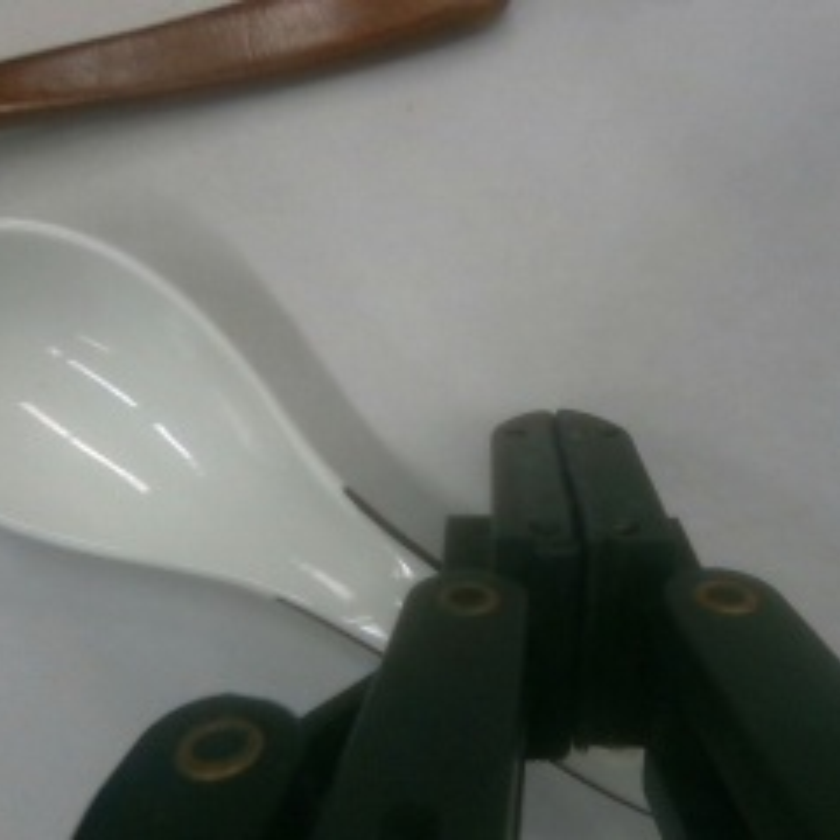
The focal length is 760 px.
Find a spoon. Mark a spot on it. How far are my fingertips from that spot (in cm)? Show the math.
Where the fingertips would meet: pixel (545, 465), depth ≈ 11.2 cm
Spoon: pixel (61, 393), depth ≈ 9.4 cm
Ahead = object depth − fingertip depth = 9.4 − 11.2 = -1.8 cm
Right of the fingertips ≈ -6.2 cm
Down from the fingertips ≈ -1.0 cm
Total distance = √(ahead² + right² + down²) = √((-1.8)² + (-6.2)² + (-1.0)²) = 6.5 cm
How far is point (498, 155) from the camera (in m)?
0.12
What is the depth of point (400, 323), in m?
0.12
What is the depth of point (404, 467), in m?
0.12
